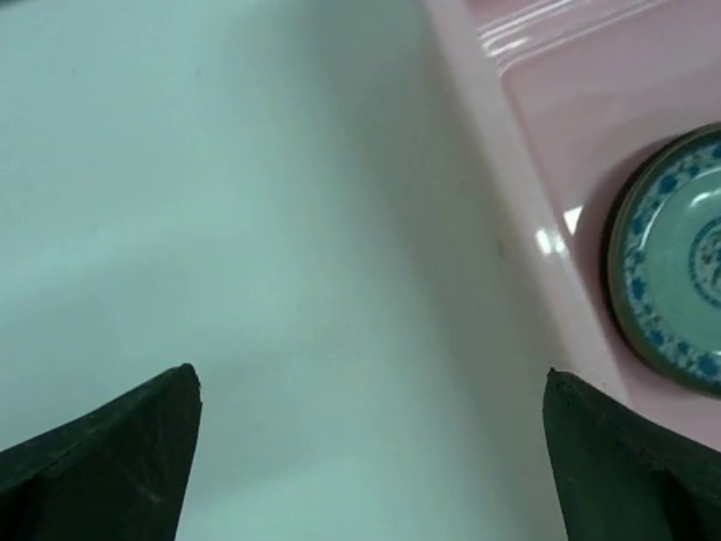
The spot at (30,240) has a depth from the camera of 37.1 cm.
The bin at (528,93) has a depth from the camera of 36.5 cm.
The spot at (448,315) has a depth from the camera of 36.8 cm.
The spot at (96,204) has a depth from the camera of 37.1 cm.
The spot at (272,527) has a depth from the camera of 36.8 cm.
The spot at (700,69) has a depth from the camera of 36.4 cm.
